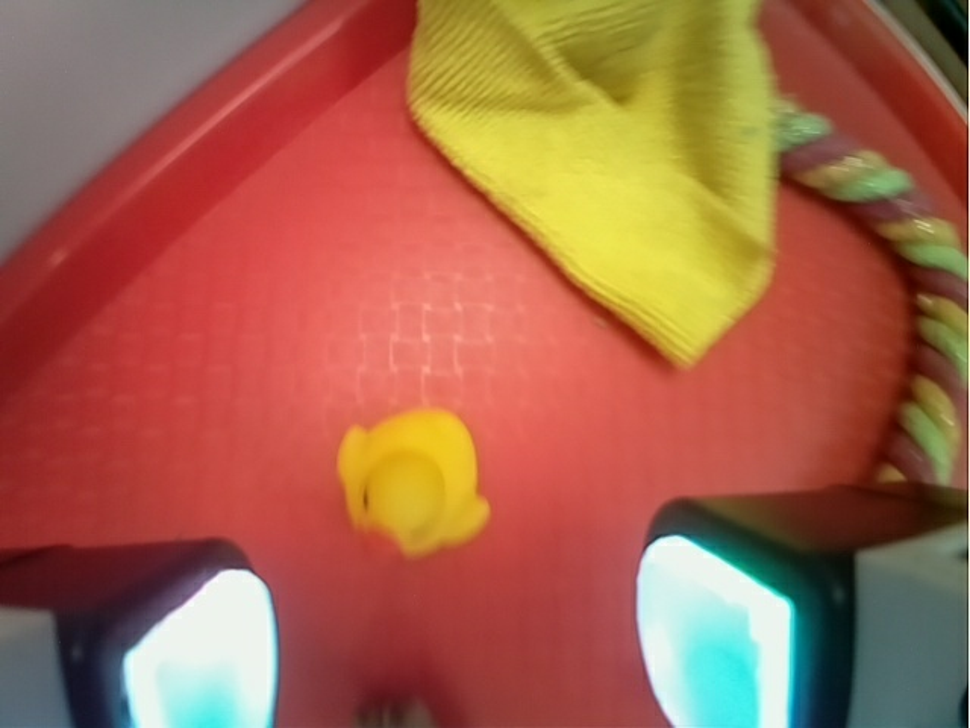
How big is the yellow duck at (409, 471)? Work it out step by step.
Actual size ~ 3.2 cm
Endpoints: (395, 416), (430, 553)
Size in pixels = sqrt((430 - 395)**2 + (553 - 416)**2) = 141 px
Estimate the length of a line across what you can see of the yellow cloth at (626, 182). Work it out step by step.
Actual size ~ 7.6 cm
Endpoints: (472, 182), (775, 182)
Size in pixels = 775 - 472 = 303 px
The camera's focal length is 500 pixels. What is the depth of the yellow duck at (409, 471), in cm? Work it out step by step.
Distance from the camera = focal length * actual size / size in pixels = 500 * 3.2 / 141 = 11.3 cm
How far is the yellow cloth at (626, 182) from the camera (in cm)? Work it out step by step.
Distance from the camera = focal length * actual size / size in pixels = 500 * 7.6 / 303 = 12.5 cm
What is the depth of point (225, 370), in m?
0.12
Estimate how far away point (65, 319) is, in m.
0.12
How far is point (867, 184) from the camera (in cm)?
13.1
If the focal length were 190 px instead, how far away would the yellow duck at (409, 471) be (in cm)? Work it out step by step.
Distance from the camera = focal length * actual size / size in pixels = 190 * 3.2 / 141 = 4.3 cm
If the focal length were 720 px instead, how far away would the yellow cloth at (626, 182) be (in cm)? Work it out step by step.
Distance from the camera = focal length * actual size / size in pixels = 720 * 7.6 / 303 = 18.1 cm
